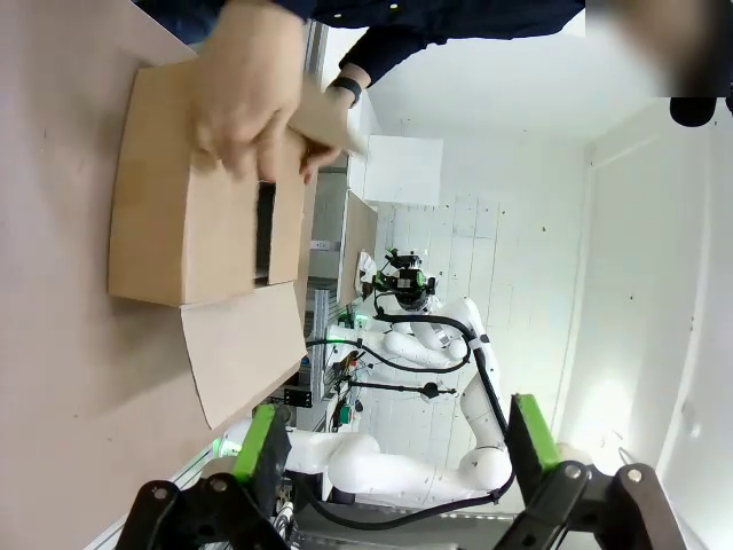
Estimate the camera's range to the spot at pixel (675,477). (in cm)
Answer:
I'd say 159.9 cm.
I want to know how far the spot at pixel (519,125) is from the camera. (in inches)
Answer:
Looks like 114.7 in.
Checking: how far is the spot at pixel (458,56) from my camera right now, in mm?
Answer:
2100 mm or so.
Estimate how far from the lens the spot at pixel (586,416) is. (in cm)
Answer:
That's 278.2 cm.
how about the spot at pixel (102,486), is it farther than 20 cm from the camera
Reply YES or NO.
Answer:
YES
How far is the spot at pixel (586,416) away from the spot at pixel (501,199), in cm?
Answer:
Somewhere around 186.3 cm.
